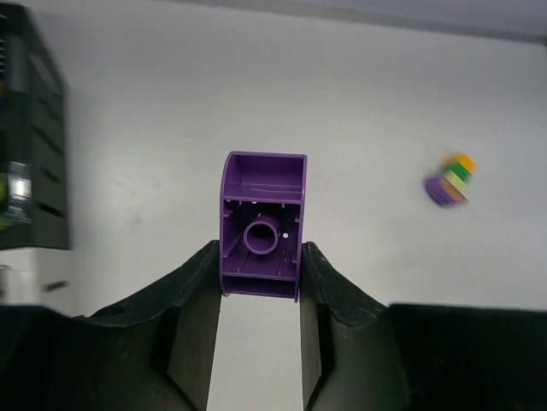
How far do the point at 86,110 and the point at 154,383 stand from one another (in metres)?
0.396

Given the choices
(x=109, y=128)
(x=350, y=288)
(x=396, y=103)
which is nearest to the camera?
(x=350, y=288)

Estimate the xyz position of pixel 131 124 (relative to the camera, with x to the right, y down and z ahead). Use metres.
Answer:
(-0.165, -0.102, 0.394)

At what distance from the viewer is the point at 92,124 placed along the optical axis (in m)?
0.380

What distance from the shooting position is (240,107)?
1.448 feet

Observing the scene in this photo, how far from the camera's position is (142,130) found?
39.7cm

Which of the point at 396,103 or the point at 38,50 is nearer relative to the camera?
the point at 38,50

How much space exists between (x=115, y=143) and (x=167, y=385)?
0.370 meters

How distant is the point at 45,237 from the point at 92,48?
0.250 metres

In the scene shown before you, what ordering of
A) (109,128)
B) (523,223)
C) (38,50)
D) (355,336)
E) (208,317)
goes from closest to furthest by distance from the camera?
(355,336)
(208,317)
(38,50)
(109,128)
(523,223)

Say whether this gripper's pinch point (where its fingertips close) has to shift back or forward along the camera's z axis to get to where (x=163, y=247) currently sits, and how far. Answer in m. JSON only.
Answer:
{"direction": "forward", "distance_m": 0.238}

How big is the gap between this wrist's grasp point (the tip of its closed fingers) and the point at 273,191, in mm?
26

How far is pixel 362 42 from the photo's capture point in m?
0.523

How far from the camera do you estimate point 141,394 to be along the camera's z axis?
63mm

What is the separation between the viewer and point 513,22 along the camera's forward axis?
2.046ft

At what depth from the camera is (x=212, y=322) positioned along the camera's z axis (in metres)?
0.121

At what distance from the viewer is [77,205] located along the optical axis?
1.195 ft

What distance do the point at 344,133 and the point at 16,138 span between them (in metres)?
0.388

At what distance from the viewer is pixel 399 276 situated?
0.487 m

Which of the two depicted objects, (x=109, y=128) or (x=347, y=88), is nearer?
(x=109, y=128)

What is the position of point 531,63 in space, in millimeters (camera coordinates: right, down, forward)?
(517, -291, 655)

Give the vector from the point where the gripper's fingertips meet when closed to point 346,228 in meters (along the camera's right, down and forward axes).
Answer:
(0.113, 0.007, 0.320)

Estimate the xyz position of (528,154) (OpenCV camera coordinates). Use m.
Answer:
(0.483, -0.105, 0.616)

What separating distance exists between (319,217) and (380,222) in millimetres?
100

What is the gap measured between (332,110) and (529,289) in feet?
1.518

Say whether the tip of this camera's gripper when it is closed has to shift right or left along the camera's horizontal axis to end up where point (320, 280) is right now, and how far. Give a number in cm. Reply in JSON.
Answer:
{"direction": "right", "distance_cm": 2.0}

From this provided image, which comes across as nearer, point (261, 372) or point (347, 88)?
point (261, 372)
